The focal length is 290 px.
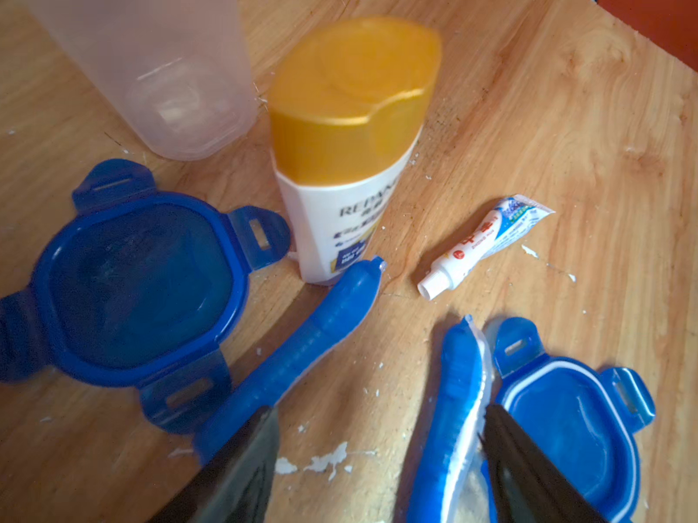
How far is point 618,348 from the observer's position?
0.170 metres

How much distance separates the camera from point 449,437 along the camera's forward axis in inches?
5.33

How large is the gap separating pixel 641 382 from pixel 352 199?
0.697 feet

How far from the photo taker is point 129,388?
141 mm

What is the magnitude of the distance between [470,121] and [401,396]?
0.183 metres

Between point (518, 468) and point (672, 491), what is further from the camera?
point (672, 491)

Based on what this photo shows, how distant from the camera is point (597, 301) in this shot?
0.582ft

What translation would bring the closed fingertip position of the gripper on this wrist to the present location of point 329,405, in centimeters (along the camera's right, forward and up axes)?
(-2.0, 5.1, -1.7)

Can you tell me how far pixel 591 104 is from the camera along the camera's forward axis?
0.229m

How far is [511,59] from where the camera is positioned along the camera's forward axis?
0.232 metres

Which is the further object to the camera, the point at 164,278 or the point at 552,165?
the point at 552,165

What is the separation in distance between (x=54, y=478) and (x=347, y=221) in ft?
0.500

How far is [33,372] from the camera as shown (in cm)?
13.8

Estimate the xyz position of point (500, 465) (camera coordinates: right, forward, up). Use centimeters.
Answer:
(4.2, 7.8, -5.2)

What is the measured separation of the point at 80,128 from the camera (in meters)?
0.171

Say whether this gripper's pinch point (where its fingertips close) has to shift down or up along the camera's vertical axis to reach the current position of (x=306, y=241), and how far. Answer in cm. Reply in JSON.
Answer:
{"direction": "up", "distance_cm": 5.4}

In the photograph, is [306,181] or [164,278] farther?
[164,278]

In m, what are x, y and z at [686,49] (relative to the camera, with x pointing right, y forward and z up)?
(0.411, 0.306, 0.243)

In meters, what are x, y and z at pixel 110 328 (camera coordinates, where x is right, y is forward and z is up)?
(-0.102, 0.141, -0.027)

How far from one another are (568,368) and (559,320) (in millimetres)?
29

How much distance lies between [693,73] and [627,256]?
0.254 m

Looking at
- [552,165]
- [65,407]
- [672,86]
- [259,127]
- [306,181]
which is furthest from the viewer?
[672,86]

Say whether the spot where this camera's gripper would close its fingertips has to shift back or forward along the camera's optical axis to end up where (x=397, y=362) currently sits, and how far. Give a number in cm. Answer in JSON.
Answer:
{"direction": "forward", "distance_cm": 5.9}

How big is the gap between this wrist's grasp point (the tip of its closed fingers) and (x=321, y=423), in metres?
0.059

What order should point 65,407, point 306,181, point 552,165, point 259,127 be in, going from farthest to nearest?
point 552,165, point 259,127, point 65,407, point 306,181

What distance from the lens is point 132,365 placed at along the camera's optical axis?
13.8cm

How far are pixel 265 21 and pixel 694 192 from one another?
1.202 feet
